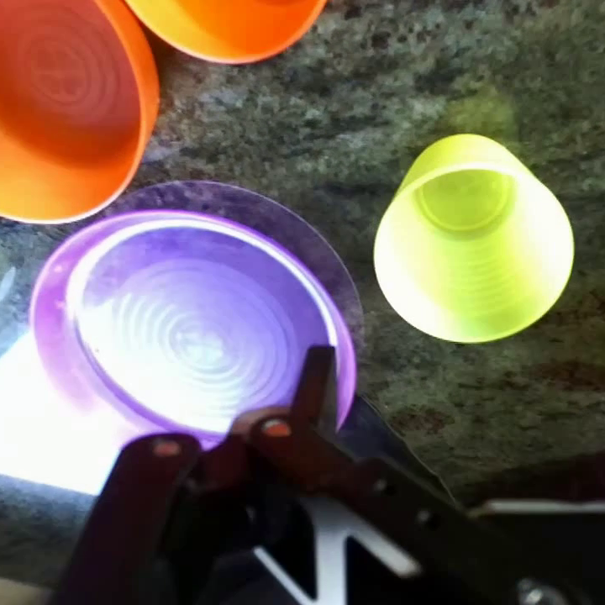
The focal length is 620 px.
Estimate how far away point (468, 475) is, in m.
0.411
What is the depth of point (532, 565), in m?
0.074
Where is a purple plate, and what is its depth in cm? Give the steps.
Position in the image: (181, 309)
Edge pixels: (34, 290), (353, 364)
Apparent span = sqrt((353 - 34)^2 + (364 - 290)^2) = 327 px
True span ≈ 18.1 cm
Depth = focal length * true span / apparent span = 620 * 18.1 / 327 = 34.3 cm
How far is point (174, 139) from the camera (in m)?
0.313
